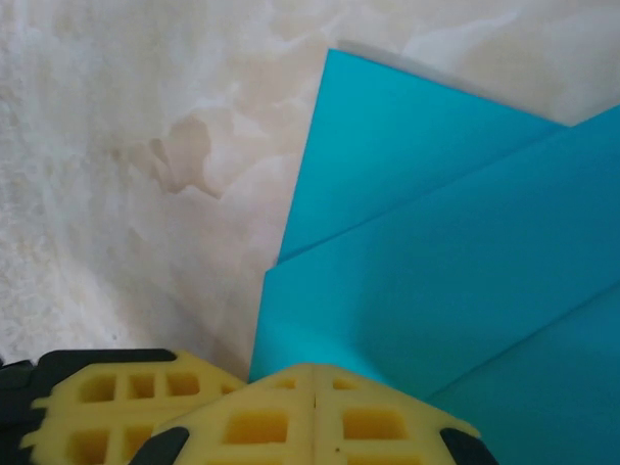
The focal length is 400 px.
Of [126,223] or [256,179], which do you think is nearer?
[256,179]

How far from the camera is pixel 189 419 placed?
0.07m

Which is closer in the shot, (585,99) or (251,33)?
(585,99)

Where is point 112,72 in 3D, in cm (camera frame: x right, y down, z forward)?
(-8.1, -6.6, 16.5)

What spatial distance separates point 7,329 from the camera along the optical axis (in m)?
0.40

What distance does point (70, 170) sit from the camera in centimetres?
21.4

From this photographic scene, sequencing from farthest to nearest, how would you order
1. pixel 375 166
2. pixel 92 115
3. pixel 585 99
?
1. pixel 92 115
2. pixel 375 166
3. pixel 585 99

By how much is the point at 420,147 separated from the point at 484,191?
0.053 feet

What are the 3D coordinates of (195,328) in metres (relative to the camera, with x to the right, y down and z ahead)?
(-0.045, 0.038, 0.157)

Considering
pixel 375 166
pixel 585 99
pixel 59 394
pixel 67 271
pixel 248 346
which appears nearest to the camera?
pixel 585 99

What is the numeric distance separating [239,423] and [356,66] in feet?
0.25

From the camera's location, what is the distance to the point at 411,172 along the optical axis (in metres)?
0.08

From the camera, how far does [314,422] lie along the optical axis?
0.213ft

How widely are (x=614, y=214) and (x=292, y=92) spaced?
0.07 meters

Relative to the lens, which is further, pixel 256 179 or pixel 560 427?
pixel 256 179

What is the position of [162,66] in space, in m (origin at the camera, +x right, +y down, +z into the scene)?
(-0.052, -0.058, 0.141)

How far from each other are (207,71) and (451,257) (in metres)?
0.09

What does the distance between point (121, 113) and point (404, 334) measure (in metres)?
0.14

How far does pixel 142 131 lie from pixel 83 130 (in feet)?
0.19

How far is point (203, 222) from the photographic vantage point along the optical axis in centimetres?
14.1

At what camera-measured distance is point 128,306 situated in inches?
7.73

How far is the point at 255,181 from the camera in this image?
12.0cm

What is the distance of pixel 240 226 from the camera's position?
0.13 m
